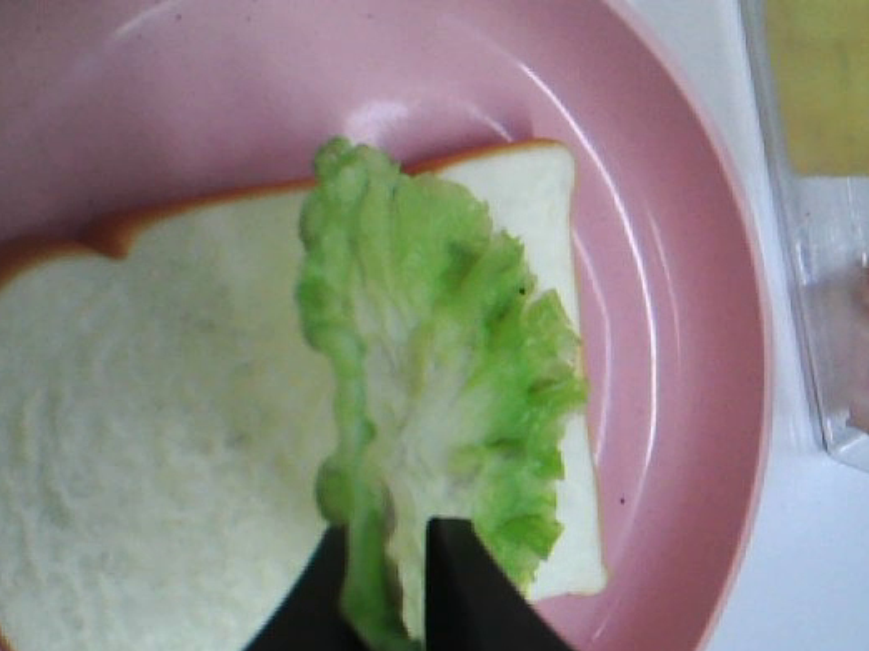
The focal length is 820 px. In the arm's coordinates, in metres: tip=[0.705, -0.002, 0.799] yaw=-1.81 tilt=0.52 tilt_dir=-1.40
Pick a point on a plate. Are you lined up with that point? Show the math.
Plate: pixel (19, 117)
Where the gripper would land: (294, 502)
Offset right in the picture ≈ -0.041 m
Offset up in the picture ≈ 0.068 m
Picture right, in the arm's axes = (cos(yaw), sin(yaw)) = (cos(-1.81), sin(-1.81)) = (-0.237, -0.972)
Picture up, in the arm's axes = (-sin(yaw), cos(yaw)) = (0.972, -0.237)
Move = offset right · picture right + offset up · picture up = -0.041 · (-0.237, -0.972) + 0.068 · (0.972, -0.237) = (0.076, 0.024) m
Goal = tip + move = (0.705, -0.002) + (0.076, 0.024) = (0.781, 0.022) m
Distance to move = √(0.076² + 0.024²) = 0.080 m
Lined up (within 0.02 m)? 0.080 ≥ 0.02, so no
